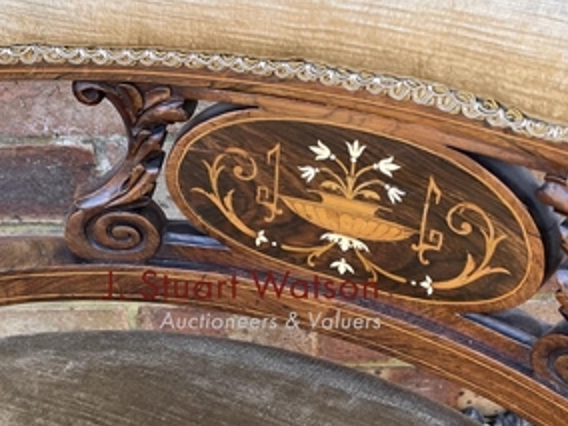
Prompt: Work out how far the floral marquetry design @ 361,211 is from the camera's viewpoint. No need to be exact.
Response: 43 in

